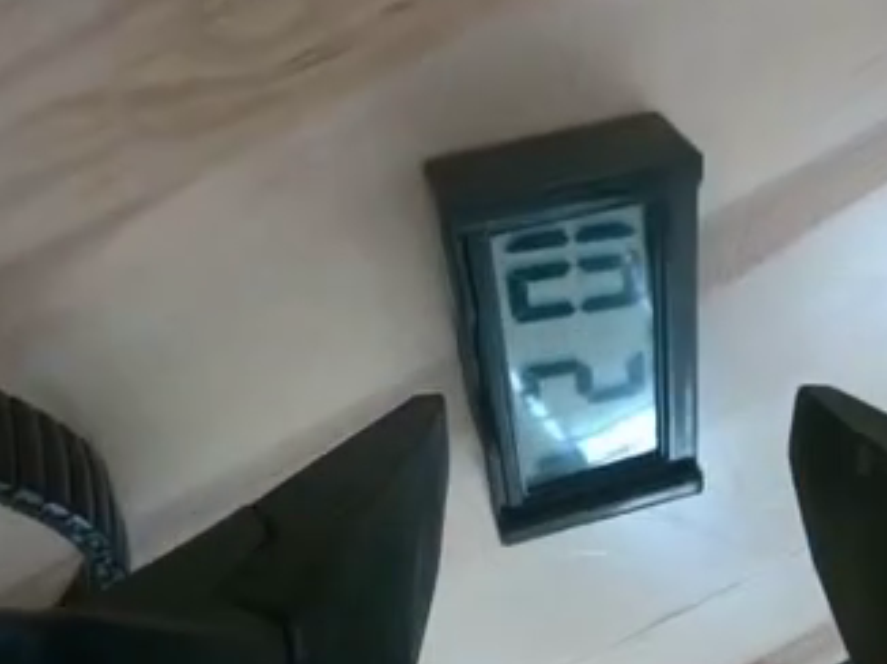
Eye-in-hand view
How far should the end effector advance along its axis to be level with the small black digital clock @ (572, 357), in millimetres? That'd be 23 mm.
